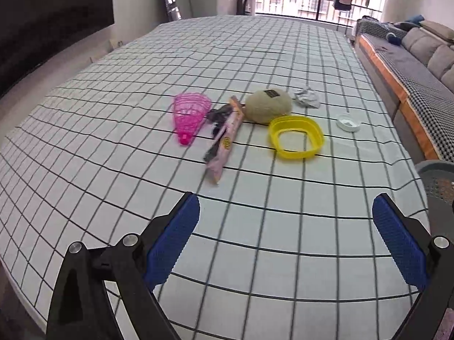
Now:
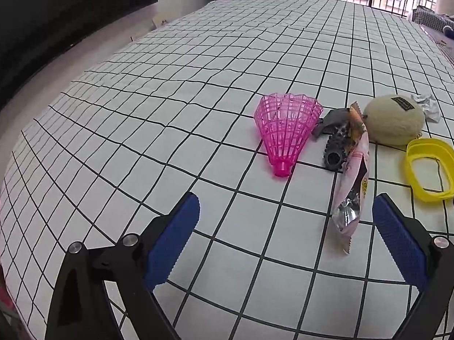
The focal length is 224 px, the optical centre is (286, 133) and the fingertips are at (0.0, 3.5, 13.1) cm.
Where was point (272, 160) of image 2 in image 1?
[179, 135]
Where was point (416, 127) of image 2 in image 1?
[279, 108]
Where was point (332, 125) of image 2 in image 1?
[220, 112]
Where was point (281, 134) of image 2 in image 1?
[184, 118]
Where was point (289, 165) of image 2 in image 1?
[189, 137]
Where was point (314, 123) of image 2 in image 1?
[207, 112]
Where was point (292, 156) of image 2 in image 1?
[191, 132]
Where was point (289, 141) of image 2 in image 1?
[188, 123]
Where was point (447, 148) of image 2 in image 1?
[312, 122]
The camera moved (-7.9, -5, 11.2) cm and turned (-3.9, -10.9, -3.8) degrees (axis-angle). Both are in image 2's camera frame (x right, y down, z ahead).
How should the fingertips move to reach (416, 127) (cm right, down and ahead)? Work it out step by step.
In image 1: (279, 108)
Lens distortion: too large to triangulate
Estimated depth ~ 20.2 cm
Right of the camera ~ 13.3 cm
Down from the camera ~ -0.6 cm
From the fingertips = (right, down, depth) - fingertips = (13.3, -0.6, 20.2) - (0.0, 3.5, 13.1) = (13.3, -4.1, 7.1) cm
Between the fingers? no
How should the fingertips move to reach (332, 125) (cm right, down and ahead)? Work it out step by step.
In image 1: (220, 112)
Lens distortion: small
Corrected for the turn = (220, 112) rotated by (3.9, 10.9, 3.8) degrees = (266, 95)
Disparity in x = 266 - 332 = -66 px
Pixels from centre = 266 - 286 = -20 px
Depth = (focal length * move right - pixels from centre * move ahead) / disparity = (224 * (-7.9) - (-20) * 11.2) / (-66) = (-1769.6 - (-224)) / (-66) = -1545.6 / (-66) = 23.4 cm
Right of the camera = (x - centre x) * depth / focal length = (332 - 286) * 23.4 / 224 = 4.8 cm
Down from the camera = (y - centre y) * depth / focal length = (125 - 133) * 23.4 / 224 = -0.8 cm
From the fingertips = (right, down, depth) - fingertips = (4.8, -0.8, 23.4) - (0.0, 3.5, 13.1) = (4.8, -4.3, 10.3) cm
Between the fingers? no
